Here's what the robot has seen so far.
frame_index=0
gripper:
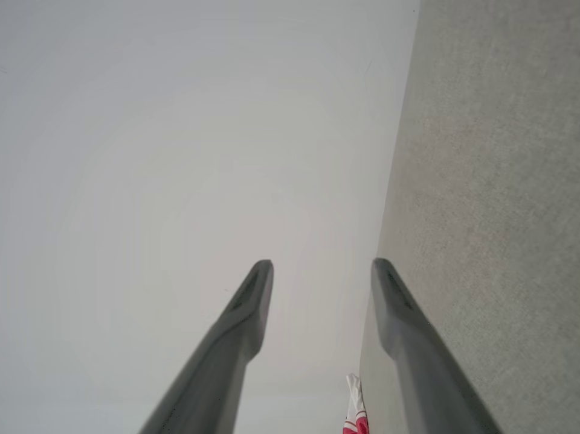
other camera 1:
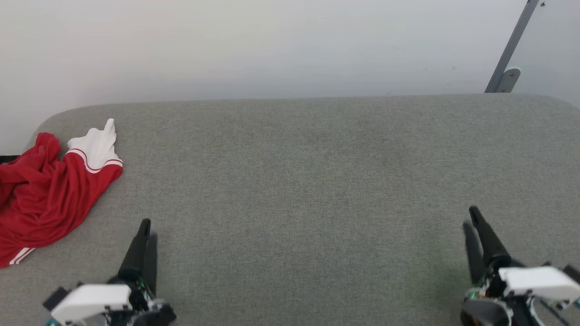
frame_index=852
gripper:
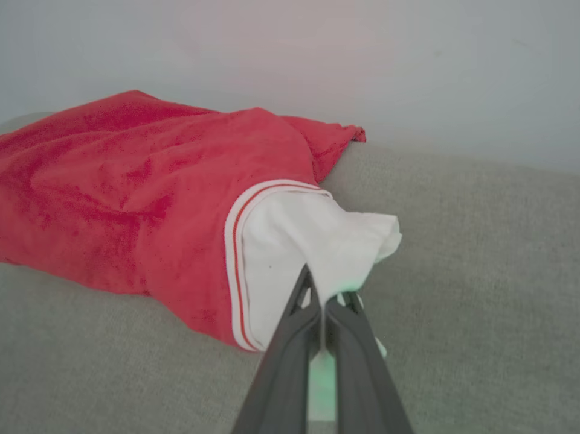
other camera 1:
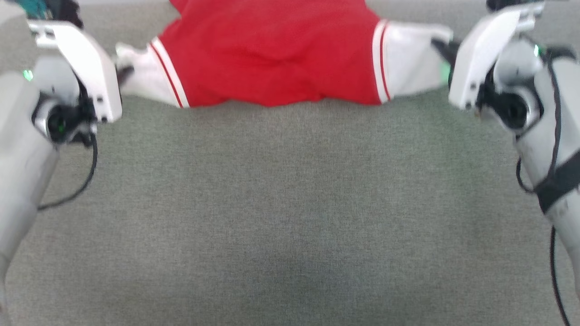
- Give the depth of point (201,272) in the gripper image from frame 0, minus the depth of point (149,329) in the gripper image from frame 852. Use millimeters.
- 453 millimetres.
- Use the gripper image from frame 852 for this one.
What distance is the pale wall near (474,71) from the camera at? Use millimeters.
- Approx. 313 millimetres.
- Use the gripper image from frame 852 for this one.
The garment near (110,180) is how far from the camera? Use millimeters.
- Approx. 285 millimetres.
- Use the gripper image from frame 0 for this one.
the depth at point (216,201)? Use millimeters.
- Approx. 642 millimetres.
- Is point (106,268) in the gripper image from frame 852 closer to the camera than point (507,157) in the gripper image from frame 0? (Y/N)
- N.
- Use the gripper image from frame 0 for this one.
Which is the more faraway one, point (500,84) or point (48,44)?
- Point (48,44).
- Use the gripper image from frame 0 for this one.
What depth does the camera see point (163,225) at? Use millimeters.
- Approx. 646 millimetres.
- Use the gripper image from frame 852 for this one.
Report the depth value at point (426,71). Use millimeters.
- Approx. 332 millimetres.
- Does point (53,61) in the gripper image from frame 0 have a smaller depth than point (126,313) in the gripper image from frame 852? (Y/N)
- N.
